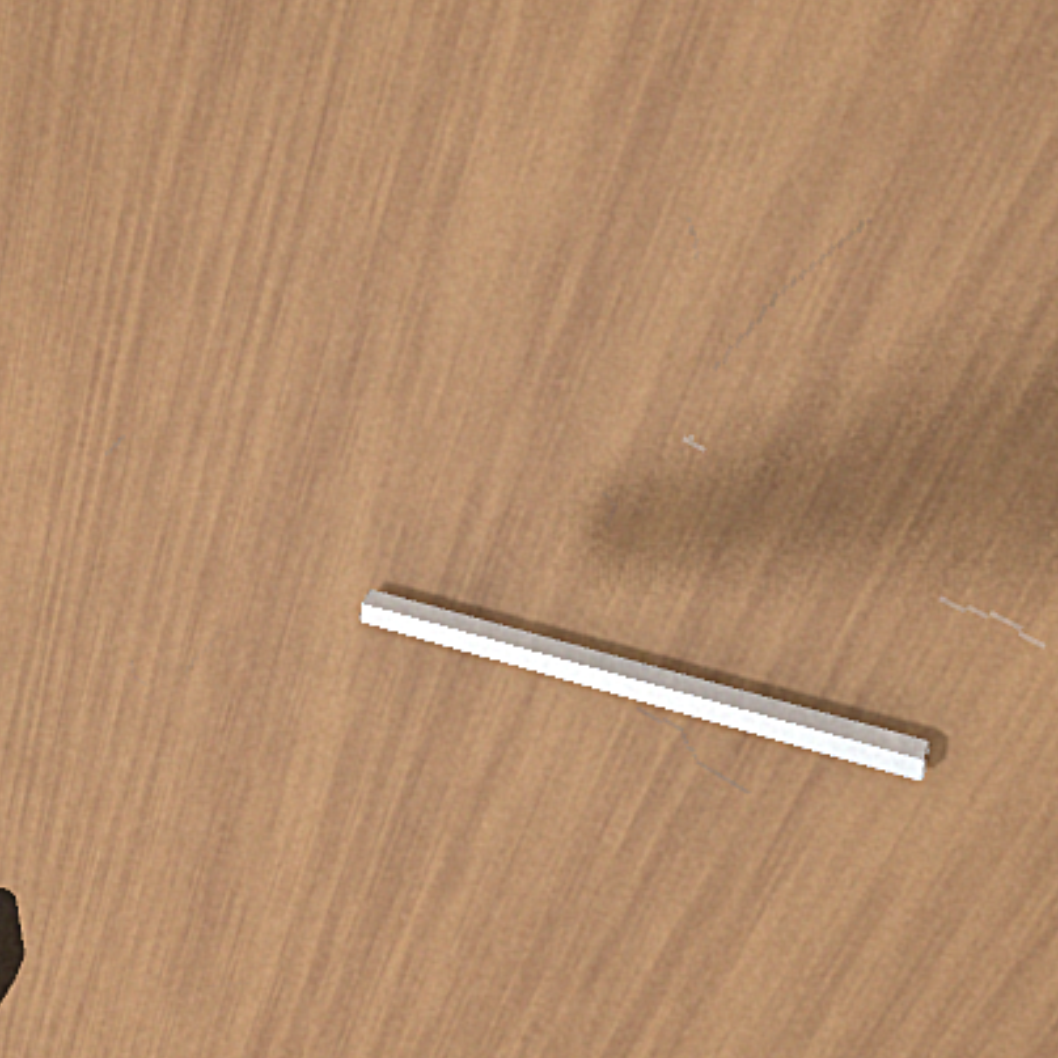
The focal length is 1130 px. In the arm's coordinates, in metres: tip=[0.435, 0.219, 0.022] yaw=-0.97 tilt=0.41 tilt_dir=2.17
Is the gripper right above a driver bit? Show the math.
Driver bit: pixel (653, 684)
Going straight down, the gripper lands at: (741, 679)
Error right in the picture: about -0.011 m
Error up in the picture: about -0.001 m
Picture right, in the arm's axes = (cos(yaw), sin(yaw)) = (cos(-0.97), sin(-0.97)) = (0.565, -0.825)
Picture up, in the arm's axes = (-sin(yaw), cos(yaw)) = (0.825, 0.565)
Move = error right * picture right + error up * picture up = -0.011 * (0.565, -0.825) + (-0.001) * (0.825, 0.565) = (-0.007, 0.009) m
New position = tip + move = (0.435, 0.219) + (-0.007, 0.009) = (0.428, 0.228) m
Length of the move = sqrt((-0.007)^2 + 0.009^2) = 0.011 m
Lined up (within 0.02 m)? 0.011 < 0.02, so yes
